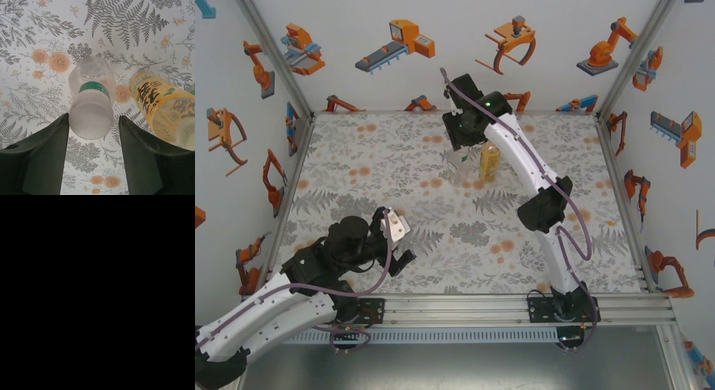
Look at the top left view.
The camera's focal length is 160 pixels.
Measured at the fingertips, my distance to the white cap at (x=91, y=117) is 0.5 inches.
